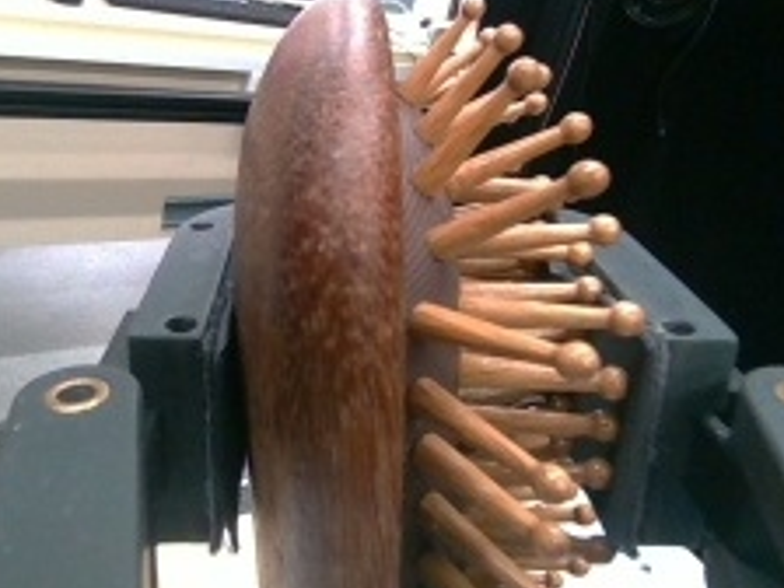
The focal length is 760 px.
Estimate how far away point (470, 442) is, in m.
0.083
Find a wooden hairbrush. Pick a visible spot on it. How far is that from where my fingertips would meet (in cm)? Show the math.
Where the fingertips would meet: at (381, 274), depth ≈ 11.4 cm
Wooden hairbrush: at (362, 418), depth ≈ 7.0 cm
Forward = object depth - fingertip depth = 7.0 - 11.4 = -4.4 cm
Right of the fingertips ≈ -0.5 cm
Down from the fingertips ≈ 1.0 cm
Total distance = √(forward² + right² + down²) = √((-4.4)² + (-0.5)² + 1.0²) = 4.5 cm
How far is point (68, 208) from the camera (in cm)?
138.0
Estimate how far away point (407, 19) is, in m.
1.728
